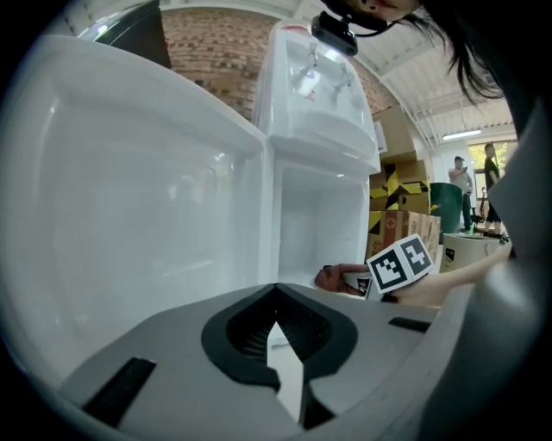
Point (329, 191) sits 40 cm from the camera.
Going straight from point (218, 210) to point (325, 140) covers 21 cm.
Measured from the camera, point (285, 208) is 41 cm away.
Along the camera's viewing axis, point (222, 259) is 17 cm out.
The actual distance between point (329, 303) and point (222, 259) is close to 14 cm.
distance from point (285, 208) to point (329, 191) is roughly 16 cm
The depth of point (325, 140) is 20 cm.
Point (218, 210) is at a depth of 16 cm.
